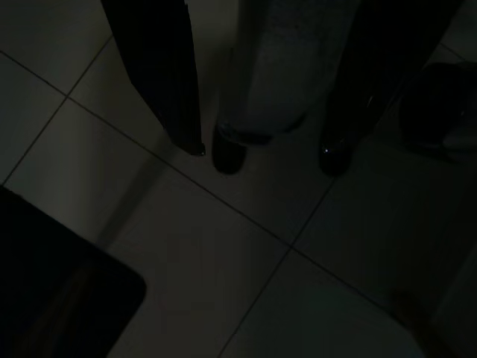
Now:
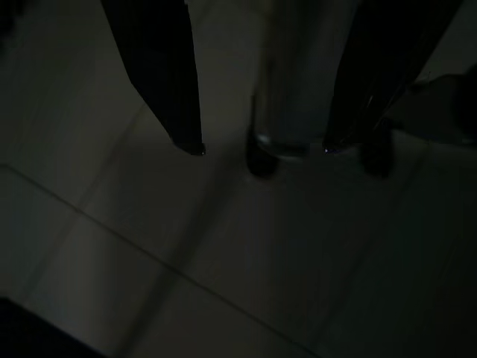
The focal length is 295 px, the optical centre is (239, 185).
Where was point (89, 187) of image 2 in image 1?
[80, 73]
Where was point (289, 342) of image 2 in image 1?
[273, 237]
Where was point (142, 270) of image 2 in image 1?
[129, 157]
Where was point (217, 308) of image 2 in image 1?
[202, 198]
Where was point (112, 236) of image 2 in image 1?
[100, 122]
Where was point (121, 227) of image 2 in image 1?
[110, 114]
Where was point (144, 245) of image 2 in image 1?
[132, 132]
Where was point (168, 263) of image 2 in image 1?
[155, 151]
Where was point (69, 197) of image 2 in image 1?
[59, 81]
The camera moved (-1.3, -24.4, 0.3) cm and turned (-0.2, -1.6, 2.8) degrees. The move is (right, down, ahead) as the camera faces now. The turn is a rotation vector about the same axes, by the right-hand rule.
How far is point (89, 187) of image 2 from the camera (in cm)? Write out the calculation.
Match in image 1: (80, 73)
Lens distortion: small
Without the rotation = (80, 73) rotated by (0.2, 1.6, -2.8) degrees = (85, 81)
Shift in y = 81 - 187 = -106 px
Pixels from centre = 81 - 185 = -104 px
Depth = (focal length · move down - pixels from centre · move ahead) / shift = (295 · (-24.4) - (-104) · 0.3) / (-106) = (-7198 - (-31.2)) / (-106) = -7166.8 / (-106) = 67.6 cm
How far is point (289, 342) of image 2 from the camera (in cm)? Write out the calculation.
Match in image 1: (273, 237)
Lens distortion: small
Without the rotation = (273, 237) rotated by (0.2, 1.6, -2.8) degrees = (284, 234)
Shift in y = 234 - 342 = -108 px
Pixels from centre = 234 - 185 = 49 px
Depth = (focal length · move down - pixels from centre · move ahead) / shift = (295 · (-24.4) - 49 · 0.3) / (-108) = (-7198 - 14.7) / (-108) = -7212.7 / (-108) = 66.8 cm
